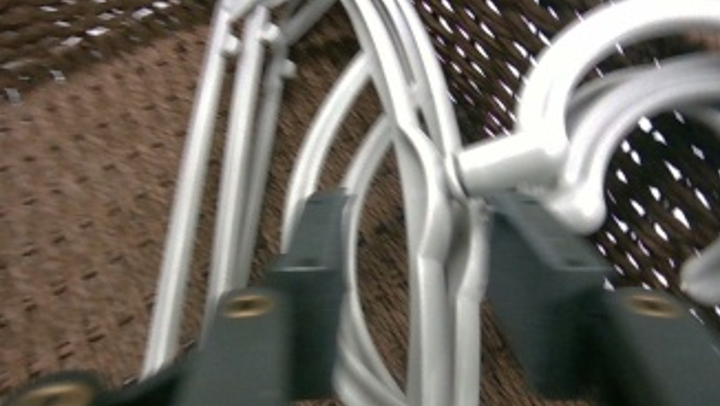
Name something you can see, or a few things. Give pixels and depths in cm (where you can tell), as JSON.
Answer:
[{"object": "curved hooks", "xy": [707, 118], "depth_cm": 12.3}, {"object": "basket", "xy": [54, 204], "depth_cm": 22.1}, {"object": "hangers", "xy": [438, 228]}]

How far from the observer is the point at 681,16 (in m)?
0.094

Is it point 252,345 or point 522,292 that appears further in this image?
point 522,292

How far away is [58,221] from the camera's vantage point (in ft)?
0.711

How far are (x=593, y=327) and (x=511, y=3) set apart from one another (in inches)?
5.65

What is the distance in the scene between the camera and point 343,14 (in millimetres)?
282

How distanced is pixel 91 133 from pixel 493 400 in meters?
0.222

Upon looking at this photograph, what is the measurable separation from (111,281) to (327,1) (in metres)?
0.176

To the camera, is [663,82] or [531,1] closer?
[663,82]

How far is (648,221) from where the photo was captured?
0.169m

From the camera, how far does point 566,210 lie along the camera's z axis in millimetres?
104

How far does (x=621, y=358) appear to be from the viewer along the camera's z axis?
6.1 centimetres

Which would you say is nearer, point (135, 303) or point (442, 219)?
point (442, 219)

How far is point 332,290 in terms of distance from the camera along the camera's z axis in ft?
0.250

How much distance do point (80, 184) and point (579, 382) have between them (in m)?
0.226

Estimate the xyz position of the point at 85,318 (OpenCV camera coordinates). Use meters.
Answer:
(-0.110, 0.046, 0.196)

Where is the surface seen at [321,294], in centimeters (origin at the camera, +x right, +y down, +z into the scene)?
(-0.6, 1.4, 7.6)

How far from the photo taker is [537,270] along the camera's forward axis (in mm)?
78
